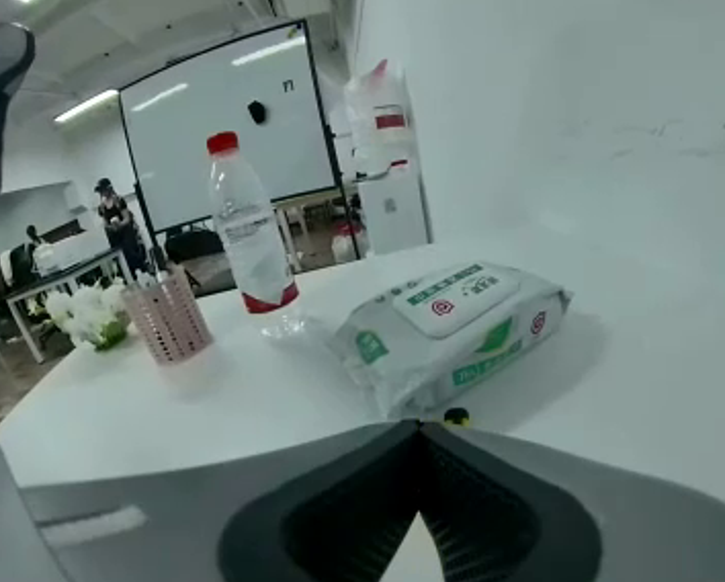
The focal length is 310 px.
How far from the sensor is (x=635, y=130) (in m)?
0.234

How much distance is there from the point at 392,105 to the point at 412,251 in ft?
3.416

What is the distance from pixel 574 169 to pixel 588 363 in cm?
32.2

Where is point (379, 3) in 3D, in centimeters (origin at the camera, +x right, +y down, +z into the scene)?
(2.6, -152.7, 127.2)

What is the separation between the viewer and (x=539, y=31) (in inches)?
12.88

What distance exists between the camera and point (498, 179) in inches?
24.37

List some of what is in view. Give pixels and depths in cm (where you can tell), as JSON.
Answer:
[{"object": "knife", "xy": [455, 421]}, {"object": "wipes pack", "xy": [451, 326], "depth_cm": 20.9}]

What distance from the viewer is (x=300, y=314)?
363mm

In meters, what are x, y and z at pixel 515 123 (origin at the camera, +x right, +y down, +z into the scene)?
(0.279, -0.317, 0.486)

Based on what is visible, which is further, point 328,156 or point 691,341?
point 328,156

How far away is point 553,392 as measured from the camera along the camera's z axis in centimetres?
18.4

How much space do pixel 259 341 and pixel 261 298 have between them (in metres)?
0.061

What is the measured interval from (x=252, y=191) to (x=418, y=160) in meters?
1.191

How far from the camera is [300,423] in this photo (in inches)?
9.03

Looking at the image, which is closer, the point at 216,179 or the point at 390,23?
the point at 216,179

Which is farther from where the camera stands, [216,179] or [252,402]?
[216,179]

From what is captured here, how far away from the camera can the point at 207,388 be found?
0.298m

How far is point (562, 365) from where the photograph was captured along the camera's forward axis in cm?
20.3
